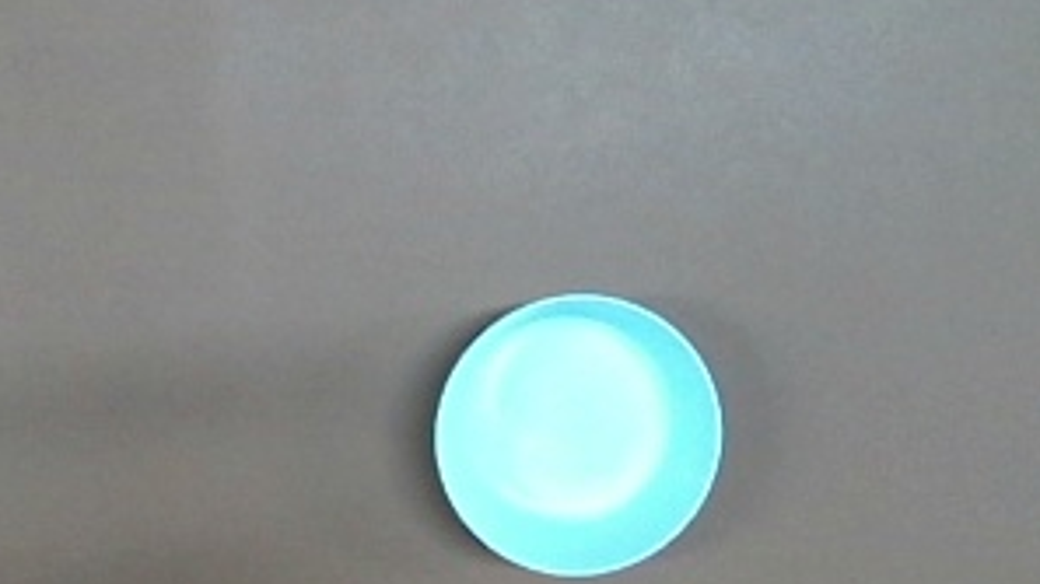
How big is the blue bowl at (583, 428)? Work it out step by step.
Physical span ≈ 12.5 cm
Opposite edges: (477, 535), (680, 333)
Apparent span = √((680 − 477)² + (535 − 333)²) = 286 px
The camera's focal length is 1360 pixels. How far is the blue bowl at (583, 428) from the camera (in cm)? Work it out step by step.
Distance = focal length × physical span / apparent span = 1360 × 12.5 / 286 = 59.4 cm
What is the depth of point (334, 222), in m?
0.602
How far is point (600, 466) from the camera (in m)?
0.607
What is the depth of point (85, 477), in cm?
62.3
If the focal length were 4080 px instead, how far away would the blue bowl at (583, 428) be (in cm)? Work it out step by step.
Distance = focal length × physical span / apparent span = 4080 × 12.5 / 286 = 178.3 cm
